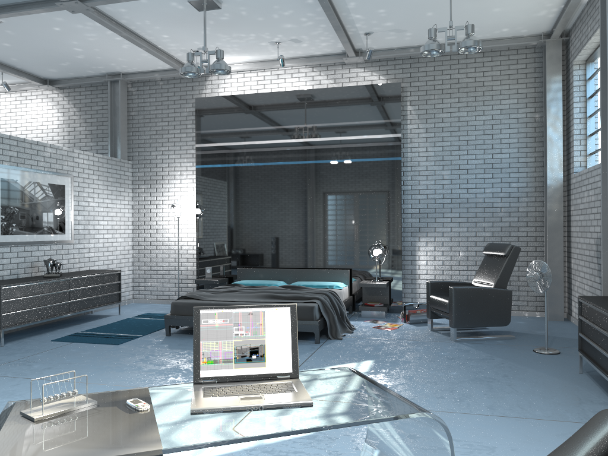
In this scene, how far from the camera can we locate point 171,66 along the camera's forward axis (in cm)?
837

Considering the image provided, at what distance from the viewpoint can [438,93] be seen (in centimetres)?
797

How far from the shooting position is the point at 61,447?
1.38 meters

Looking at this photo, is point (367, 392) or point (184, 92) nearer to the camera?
point (367, 392)

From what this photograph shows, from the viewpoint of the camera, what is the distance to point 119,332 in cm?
654

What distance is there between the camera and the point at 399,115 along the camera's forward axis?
796 cm

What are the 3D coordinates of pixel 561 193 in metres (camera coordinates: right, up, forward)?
(3.54, 0.47, 7.23)

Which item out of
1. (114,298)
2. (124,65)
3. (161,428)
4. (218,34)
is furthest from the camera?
(124,65)

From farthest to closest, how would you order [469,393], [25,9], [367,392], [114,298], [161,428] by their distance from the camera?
1. [114,298]
2. [25,9]
3. [469,393]
4. [367,392]
5. [161,428]

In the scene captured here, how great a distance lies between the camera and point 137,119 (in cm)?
928

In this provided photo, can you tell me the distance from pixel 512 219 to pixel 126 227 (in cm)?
629

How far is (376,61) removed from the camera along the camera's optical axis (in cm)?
821

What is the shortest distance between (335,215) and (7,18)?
5.17m

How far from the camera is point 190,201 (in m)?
9.01

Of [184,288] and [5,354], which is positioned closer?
[5,354]

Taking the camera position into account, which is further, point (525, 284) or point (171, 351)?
point (525, 284)

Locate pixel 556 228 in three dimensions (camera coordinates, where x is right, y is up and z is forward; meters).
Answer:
(3.47, -0.01, 7.25)

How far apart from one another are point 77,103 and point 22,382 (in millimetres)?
6491

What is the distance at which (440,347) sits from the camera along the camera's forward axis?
5672 millimetres

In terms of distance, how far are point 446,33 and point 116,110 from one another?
5.97m

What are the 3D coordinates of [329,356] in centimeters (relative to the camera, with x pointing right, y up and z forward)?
(25, -130, 531)

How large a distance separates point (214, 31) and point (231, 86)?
64.3 inches

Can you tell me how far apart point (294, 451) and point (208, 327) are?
150 cm
